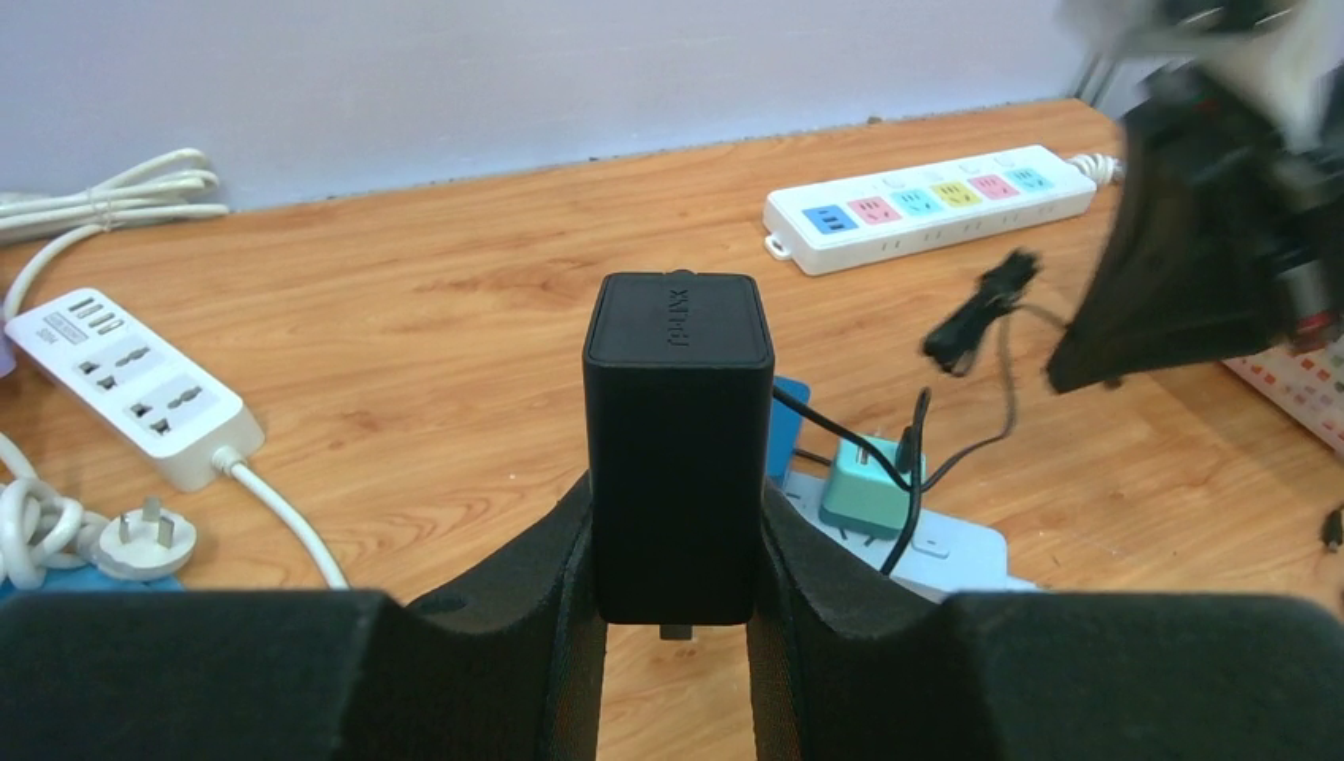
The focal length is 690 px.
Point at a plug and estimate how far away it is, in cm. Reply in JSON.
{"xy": [146, 539], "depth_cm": 30.8}
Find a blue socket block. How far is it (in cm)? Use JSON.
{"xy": [828, 217], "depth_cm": 52.9}
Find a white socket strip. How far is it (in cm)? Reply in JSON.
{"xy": [875, 217], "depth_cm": 53.5}
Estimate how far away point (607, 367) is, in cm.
9.1
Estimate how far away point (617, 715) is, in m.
0.302
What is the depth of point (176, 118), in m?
0.487
